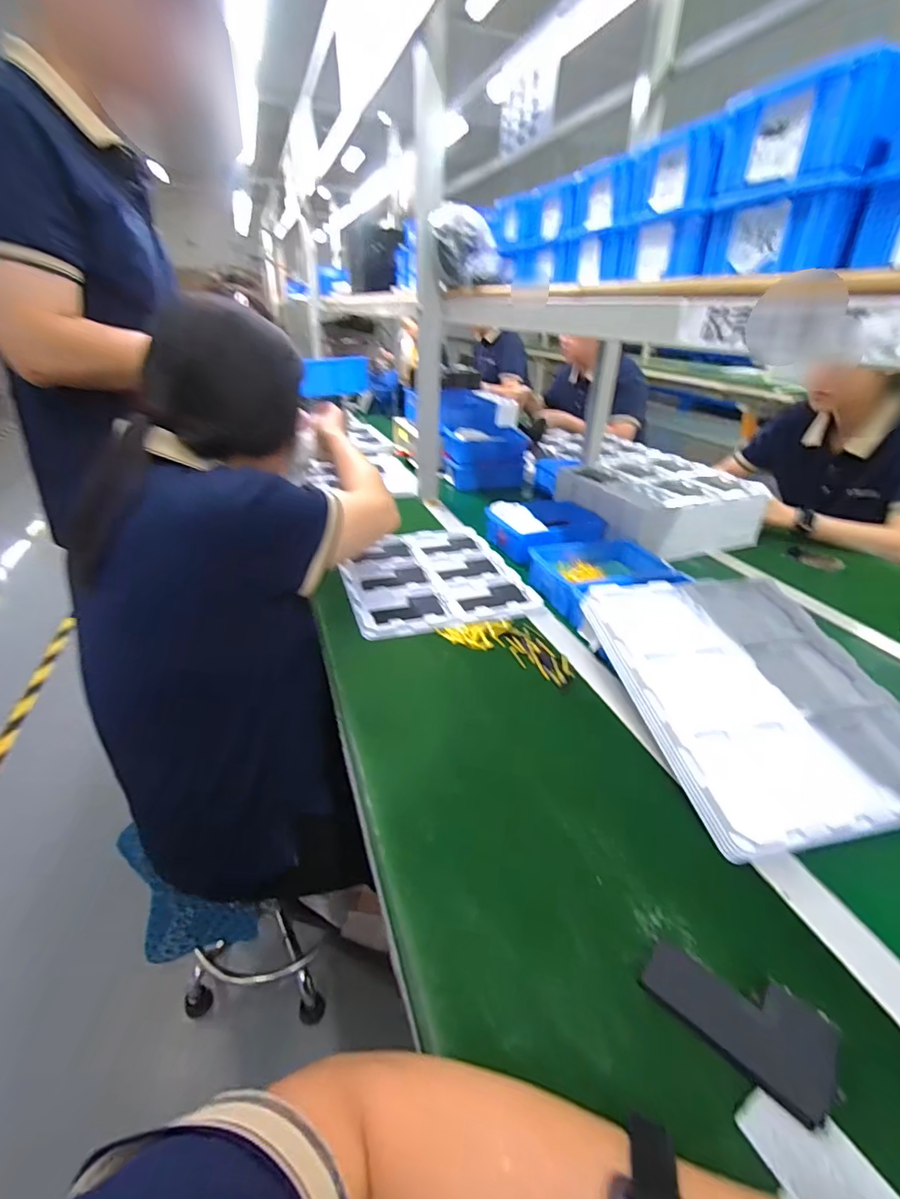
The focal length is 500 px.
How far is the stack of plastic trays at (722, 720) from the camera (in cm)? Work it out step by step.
Opposite edges: (588, 594), (899, 828)
Physical size: about 44.2 cm
Size in pixels = sqrt((899 - 588)^2 + (828 - 594)^2) = 389 px
Depth = focal length * physical size / size in pixels = 500 * 44.2 / 389 = 56.8 cm
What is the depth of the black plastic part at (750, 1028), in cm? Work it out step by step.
Opposite edges: (654, 945), (837, 1098)
Physical size: about 16.1 cm
Size in pixels = sqrt((837 - 654)^2 + (1098 - 945)^2) = 239 px
Depth = focal length * physical size / size in pixels = 500 * 16.1 / 239 = 33.7 cm
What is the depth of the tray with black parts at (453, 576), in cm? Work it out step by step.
Opposite edges: (356, 624), (538, 595)
Physical size: about 31.8 cm
Size in pixels = sqrt((538 - 356)^2 + (624 - 595)^2) = 184 px
Depth = focal length * physical size / size in pixels = 500 * 31.8 / 184 = 86.4 cm
